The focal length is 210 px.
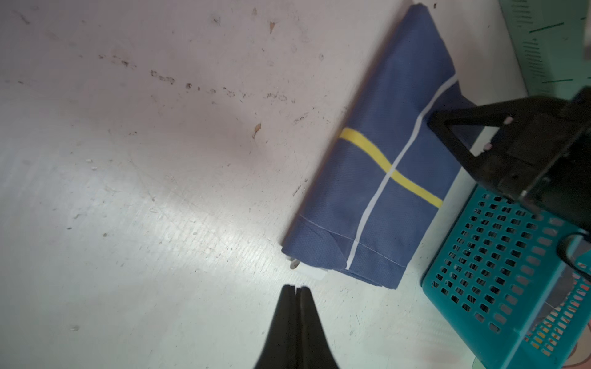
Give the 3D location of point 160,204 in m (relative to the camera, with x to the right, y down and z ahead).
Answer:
(-0.087, 0.014, 0.133)

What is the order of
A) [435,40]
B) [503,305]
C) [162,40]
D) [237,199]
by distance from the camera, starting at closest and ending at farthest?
[162,40] < [237,199] < [435,40] < [503,305]

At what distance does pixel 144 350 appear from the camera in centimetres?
15.3

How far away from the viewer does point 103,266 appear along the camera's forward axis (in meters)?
0.128

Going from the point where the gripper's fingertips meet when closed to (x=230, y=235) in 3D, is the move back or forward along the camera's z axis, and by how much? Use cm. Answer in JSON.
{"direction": "forward", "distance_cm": 6.2}

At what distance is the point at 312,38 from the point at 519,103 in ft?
0.544

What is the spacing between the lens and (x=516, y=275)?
20.5 centimetres

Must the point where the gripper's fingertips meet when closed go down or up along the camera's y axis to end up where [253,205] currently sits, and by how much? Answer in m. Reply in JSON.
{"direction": "up", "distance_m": 0.034}

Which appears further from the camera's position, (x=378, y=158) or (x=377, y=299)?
(x=377, y=299)

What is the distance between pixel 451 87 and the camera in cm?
20.3

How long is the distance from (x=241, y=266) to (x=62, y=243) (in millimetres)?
107

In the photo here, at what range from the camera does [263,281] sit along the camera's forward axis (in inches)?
7.10

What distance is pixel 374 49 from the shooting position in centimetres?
16.6

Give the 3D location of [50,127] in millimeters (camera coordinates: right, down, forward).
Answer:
(-123, -25, 104)

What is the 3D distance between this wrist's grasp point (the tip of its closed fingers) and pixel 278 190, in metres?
0.082

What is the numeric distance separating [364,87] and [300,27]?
6.6 cm

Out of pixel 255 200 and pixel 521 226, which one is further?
pixel 521 226

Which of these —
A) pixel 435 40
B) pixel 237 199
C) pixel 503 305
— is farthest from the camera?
pixel 503 305

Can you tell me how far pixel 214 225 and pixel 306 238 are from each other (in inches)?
2.96

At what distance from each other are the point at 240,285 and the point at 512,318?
0.253m

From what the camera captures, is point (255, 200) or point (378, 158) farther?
point (378, 158)

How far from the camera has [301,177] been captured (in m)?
0.169

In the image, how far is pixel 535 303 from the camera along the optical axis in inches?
7.33

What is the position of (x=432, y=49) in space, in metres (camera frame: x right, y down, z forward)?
(0.118, -0.107, 0.178)

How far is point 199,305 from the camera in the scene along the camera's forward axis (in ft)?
0.530

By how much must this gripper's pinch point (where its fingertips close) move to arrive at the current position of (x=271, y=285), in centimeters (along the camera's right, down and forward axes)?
(-2.2, 3.7, 9.0)

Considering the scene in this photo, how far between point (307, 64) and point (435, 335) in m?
0.451
